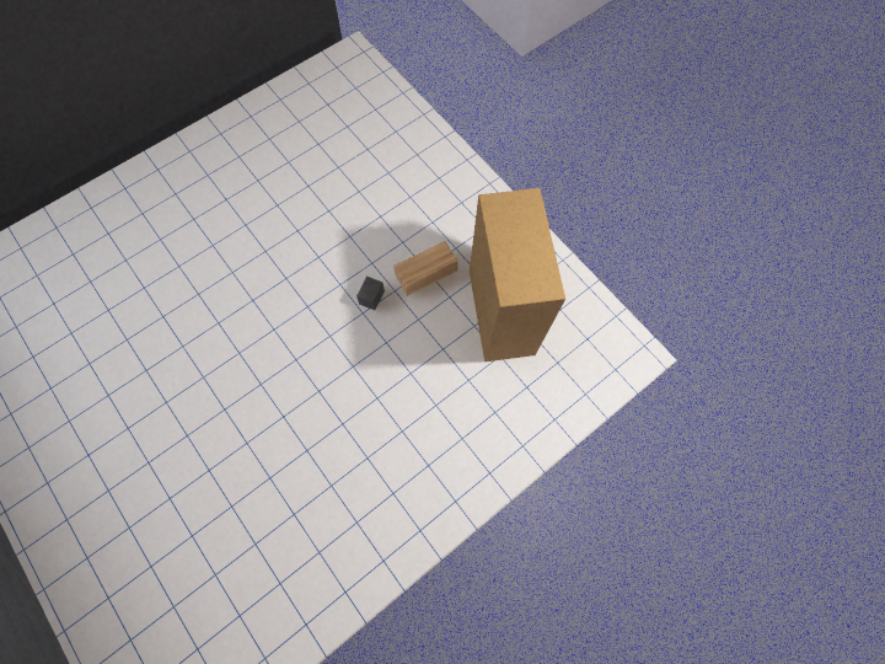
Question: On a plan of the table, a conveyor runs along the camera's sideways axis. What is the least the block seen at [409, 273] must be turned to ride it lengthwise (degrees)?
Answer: Approx. 29 deg.

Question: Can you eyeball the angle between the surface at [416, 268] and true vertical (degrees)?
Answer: Approx. 90 deg.

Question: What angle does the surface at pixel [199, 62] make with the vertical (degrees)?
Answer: Approx. 0 deg.

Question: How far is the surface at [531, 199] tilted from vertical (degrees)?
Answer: Approx. 90 deg.

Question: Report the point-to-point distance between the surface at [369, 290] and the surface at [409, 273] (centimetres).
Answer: Approx. 5.8 cm.

